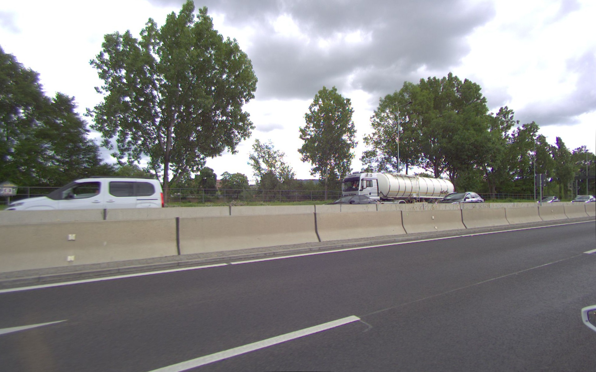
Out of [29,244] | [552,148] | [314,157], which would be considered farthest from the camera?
[552,148]

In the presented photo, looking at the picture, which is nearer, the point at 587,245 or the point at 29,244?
the point at 29,244

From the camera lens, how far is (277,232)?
299 inches

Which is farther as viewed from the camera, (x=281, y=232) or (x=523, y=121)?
(x=523, y=121)

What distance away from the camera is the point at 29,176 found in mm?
23007

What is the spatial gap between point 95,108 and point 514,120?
69.3 metres

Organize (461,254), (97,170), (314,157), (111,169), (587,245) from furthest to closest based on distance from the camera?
(314,157)
(111,169)
(97,170)
(587,245)
(461,254)

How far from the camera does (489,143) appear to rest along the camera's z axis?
3522 centimetres

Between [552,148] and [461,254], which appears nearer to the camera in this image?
[461,254]

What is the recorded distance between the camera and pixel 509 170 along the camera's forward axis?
69.6 meters

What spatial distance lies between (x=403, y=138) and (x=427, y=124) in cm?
392

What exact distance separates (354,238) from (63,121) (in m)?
26.1

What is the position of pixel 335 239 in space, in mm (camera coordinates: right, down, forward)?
(925, 1323, 8139)

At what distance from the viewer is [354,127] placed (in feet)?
127

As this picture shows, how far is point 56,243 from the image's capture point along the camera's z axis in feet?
17.4

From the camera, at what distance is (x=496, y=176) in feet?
202

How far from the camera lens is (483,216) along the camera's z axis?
12966mm

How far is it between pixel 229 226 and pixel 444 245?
5685 millimetres

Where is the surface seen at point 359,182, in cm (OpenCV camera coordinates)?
(521, -48, 2678)

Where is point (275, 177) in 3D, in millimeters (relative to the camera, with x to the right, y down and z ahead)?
(-2970, -1241, 36780)

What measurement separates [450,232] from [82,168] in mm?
28980

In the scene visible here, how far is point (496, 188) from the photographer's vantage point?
228 ft

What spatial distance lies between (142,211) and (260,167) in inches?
1194
